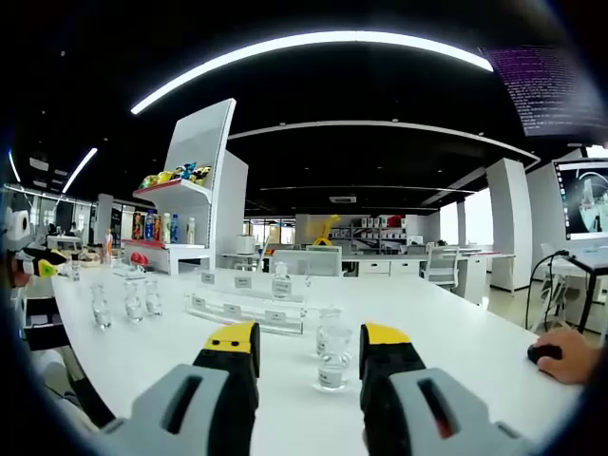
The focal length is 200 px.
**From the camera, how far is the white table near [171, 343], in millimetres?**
around 265 mm

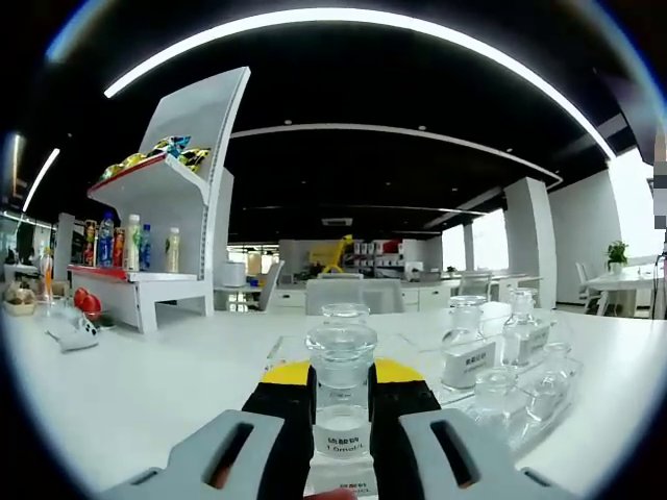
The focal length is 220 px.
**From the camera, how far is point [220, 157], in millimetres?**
around 803 mm

